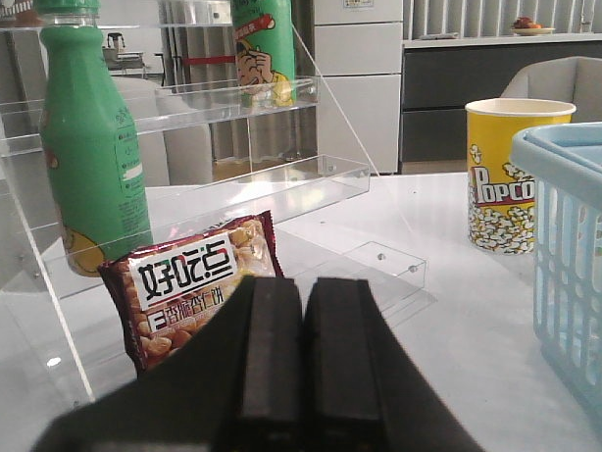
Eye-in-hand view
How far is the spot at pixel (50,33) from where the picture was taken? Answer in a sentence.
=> That's 12.5 inches.
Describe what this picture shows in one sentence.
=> A dark two-fingered gripper faces a white table holding a clear rack with green containers and a snack packet, with a yellow popcorn cup and a light blue basket to the right.
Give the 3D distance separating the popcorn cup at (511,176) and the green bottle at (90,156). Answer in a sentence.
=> They're about 17.5 inches apart.
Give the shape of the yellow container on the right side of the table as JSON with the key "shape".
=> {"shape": "round tapered cup, wider at the top"}
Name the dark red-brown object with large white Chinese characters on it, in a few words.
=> a packaged snack
